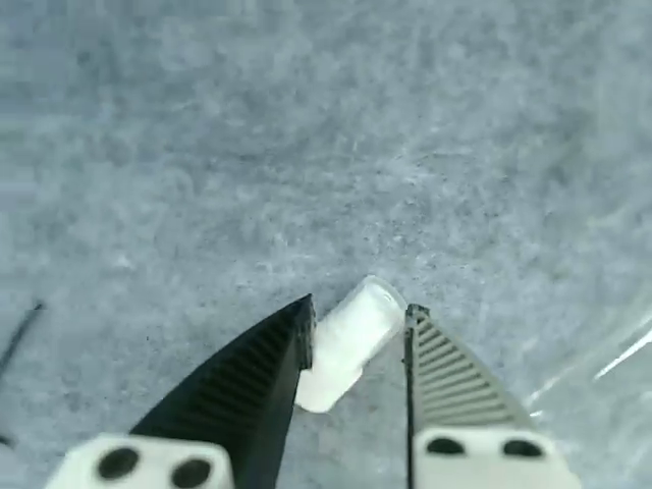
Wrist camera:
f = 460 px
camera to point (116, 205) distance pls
The depth is 12.9 cm.

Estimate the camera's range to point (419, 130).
The depth is 11.6 cm.

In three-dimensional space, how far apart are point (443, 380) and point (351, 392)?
Estimated: 7.0 cm.

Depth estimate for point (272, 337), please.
Point (272, 337) sits about 11.5 cm away.

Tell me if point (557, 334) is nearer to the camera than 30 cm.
Yes

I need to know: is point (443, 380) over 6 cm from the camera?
Yes

